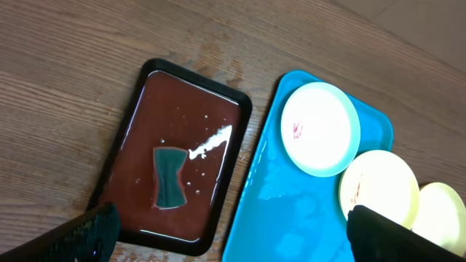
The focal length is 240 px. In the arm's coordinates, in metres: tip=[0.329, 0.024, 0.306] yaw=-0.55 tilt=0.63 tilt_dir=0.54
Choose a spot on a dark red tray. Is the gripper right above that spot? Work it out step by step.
Dark red tray: pixel (131, 138)
Where the gripper would land: (172, 169)
Gap right in the image ≈ -0.065 m
Gap up in the image ≈ 0.048 m
Image right, in the arm's axes = (cos(yaw), sin(yaw)) = (cos(-0.55), sin(-0.55)) = (0.853, -0.523)
Image up, in the arm's axes = (-sin(yaw), cos(yaw)) = (0.523, 0.853)
Move = gap right × image right + gap up × image up = -0.065 × (0.853, -0.523) + 0.048 × (0.523, 0.853) = (-0.030, 0.075) m
Goal = tip + move = (0.329, 0.024) + (-0.030, 0.075) = (0.299, 0.099) m
Length of the move = √((-0.030)² + 0.075²) = 0.081 m
Lined up (within 0.02 m)? 0.081 ≥ 0.02, so no
